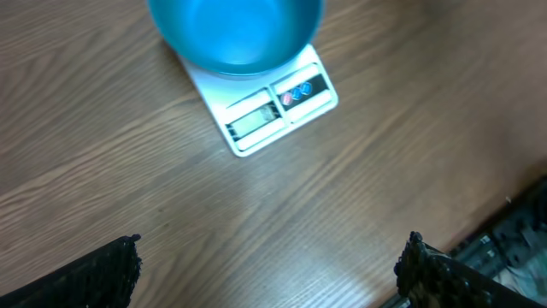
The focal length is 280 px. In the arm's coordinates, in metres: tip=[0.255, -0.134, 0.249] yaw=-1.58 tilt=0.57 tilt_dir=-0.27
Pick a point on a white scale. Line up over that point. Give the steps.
White scale: pixel (262, 105)
Going straight down, the gripper lands at: (239, 199)
Offset right in the picture ~ 0.024 m
Offset up in the picture ~ 0.116 m
Picture right, in the arm's axes = (cos(yaw), sin(yaw)) = (cos(-1.58), sin(-1.58)) = (-0.009, -1.000)
Picture up, in the arm's axes = (-sin(yaw), cos(yaw)) = (1.000, -0.009)
Move = offset right * picture right + offset up * picture up = 0.024 * (-0.009, -1.000) + 0.116 * (1.000, -0.009) = (0.116, -0.025) m
New position = tip + move = (0.255, -0.134) + (0.116, -0.025) = (0.371, -0.159) m
Distance to move = sqrt(0.116**2 + (-0.025)**2) = 0.119 m
Lined up already (within 0.02 m)? 0.119 >= 0.02, so no
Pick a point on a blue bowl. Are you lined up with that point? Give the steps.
Blue bowl: pixel (240, 37)
Going straight down, the gripper lands at: (239, 199)
Offset right in the picture ~ -0.006 m
Offset up in the picture ~ 0.194 m
Picture right, in the arm's axes = (cos(yaw), sin(yaw)) = (cos(-1.58), sin(-1.58)) = (-0.009, -1.000)
Picture up, in the arm's axes = (-sin(yaw), cos(yaw)) = (1.000, -0.009)
Move = offset right * picture right + offset up * picture up = -0.006 * (-0.009, -1.000) + 0.194 * (1.000, -0.009) = (0.194, 0.004) m
New position = tip + move = (0.255, -0.134) + (0.194, 0.004) = (0.449, -0.130) m
Distance to move = sqrt(0.194**2 + 0.004**2) = 0.194 m
Lined up (within 0.02 m)? 0.194 >= 0.02, so no
